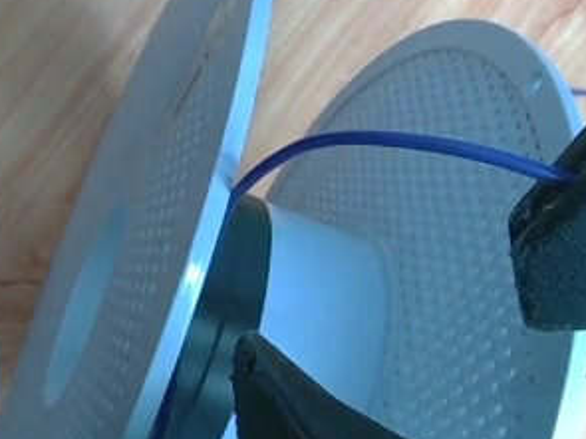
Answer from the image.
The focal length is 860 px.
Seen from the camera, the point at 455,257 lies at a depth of 7.5 inches.
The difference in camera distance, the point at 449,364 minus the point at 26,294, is -4.9 inches.
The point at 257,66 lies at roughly 5.3 inches from the camera.
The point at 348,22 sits 14.0 inches from the camera.
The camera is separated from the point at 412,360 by 7.3 inches.
